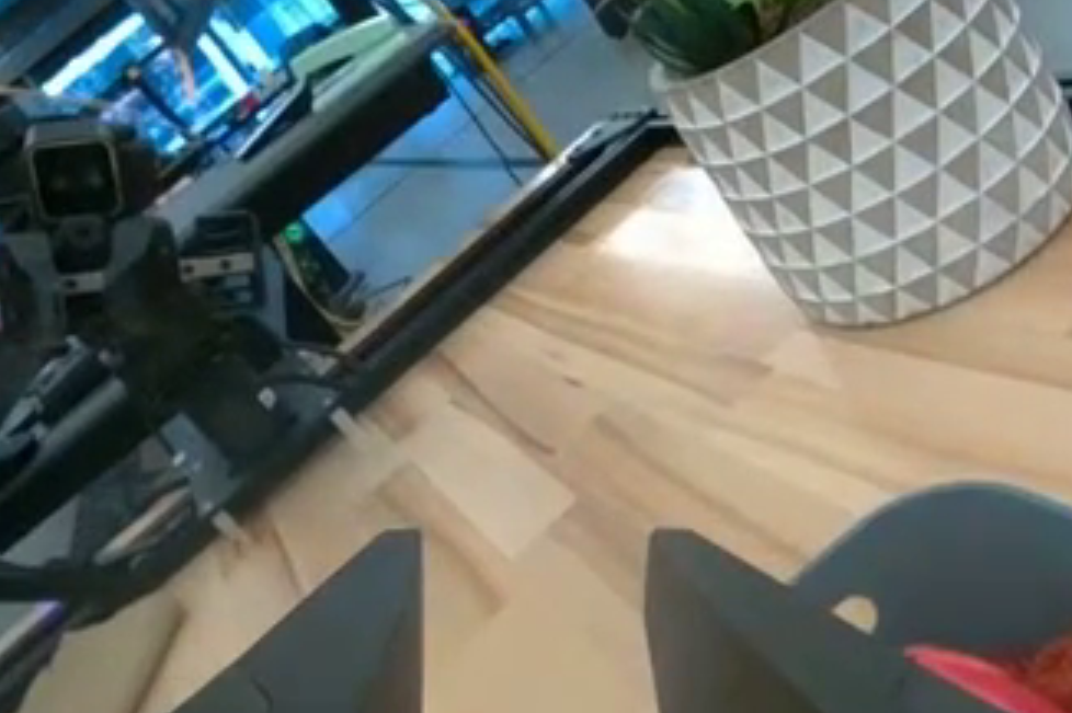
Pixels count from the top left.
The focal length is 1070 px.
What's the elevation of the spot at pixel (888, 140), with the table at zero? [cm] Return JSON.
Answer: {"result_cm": 7.2}
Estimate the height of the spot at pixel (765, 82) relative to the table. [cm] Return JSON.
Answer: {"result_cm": 11.3}
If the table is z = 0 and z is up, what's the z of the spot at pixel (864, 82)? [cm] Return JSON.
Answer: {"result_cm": 9.5}
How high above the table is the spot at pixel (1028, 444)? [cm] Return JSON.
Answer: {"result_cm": 0.0}
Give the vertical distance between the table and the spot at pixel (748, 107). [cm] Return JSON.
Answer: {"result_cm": 10.7}
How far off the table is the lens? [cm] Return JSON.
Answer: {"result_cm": 23.1}
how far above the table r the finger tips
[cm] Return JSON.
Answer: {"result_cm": 17.4}
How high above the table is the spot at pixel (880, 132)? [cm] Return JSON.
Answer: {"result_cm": 7.6}
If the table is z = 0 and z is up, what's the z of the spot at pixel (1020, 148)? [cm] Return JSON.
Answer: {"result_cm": 3.8}
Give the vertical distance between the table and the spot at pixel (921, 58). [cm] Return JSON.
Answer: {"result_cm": 9.1}
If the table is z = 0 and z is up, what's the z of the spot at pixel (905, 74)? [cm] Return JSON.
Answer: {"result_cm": 8.9}
